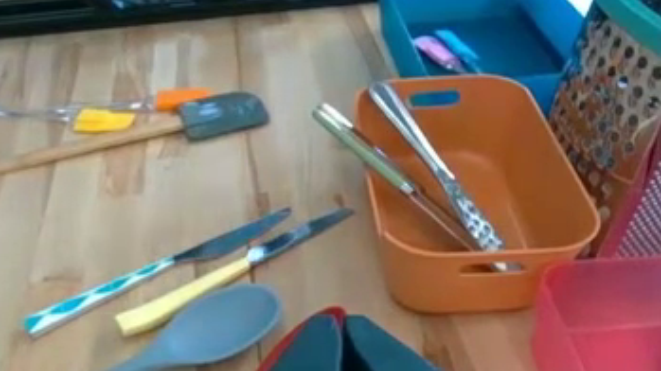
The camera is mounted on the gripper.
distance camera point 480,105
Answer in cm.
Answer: 55.0 cm
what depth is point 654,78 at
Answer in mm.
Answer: 392 mm
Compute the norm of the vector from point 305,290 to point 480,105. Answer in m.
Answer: 0.225 m
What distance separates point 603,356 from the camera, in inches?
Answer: 16.6 in
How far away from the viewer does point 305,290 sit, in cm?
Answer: 46.6 cm
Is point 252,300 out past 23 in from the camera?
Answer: no
